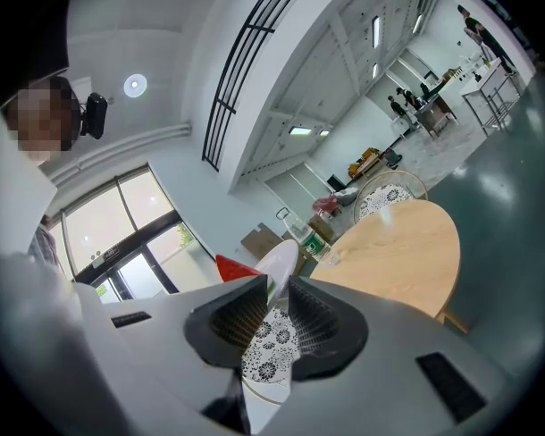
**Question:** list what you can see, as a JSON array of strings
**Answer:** ["gripper jaws", "round wooden table", "clear bottle with green label", "chairs with black and white pattern", "red object", "white rounded object", "large windows", "ceiling lights", "people", "white table", "dark green floor"]

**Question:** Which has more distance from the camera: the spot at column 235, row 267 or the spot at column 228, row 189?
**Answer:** spot at column 228, row 189

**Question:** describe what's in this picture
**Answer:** A tilted fisheye view from a gripper shows a round wooden table with a clear bottle by it, patterned chairs, and a bright, high-ceilinged room with people at tables in the background.

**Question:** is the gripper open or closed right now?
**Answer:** The two dark jaws look closed or almost closed, with their tips close together.

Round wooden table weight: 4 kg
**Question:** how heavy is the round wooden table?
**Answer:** 4 kg

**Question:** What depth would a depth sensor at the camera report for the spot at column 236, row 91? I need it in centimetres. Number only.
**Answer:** 172

